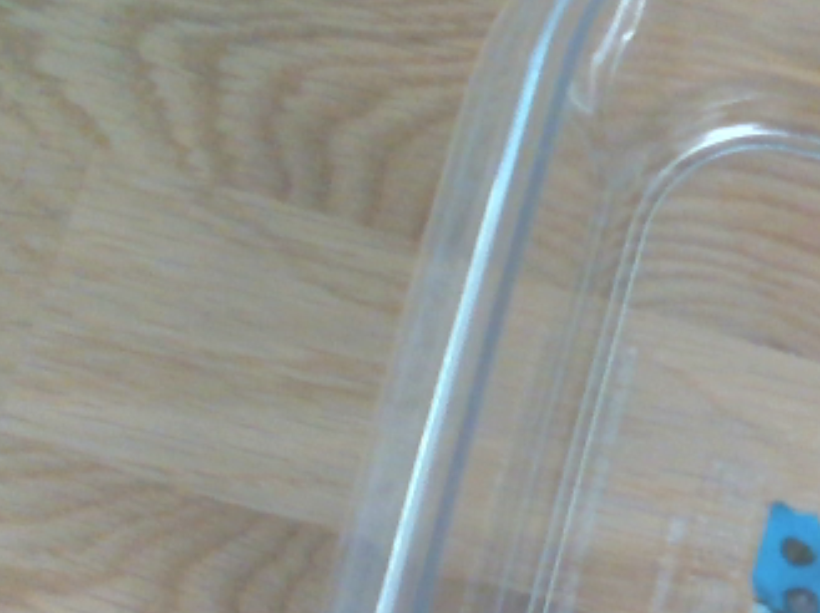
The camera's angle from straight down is 11 deg.
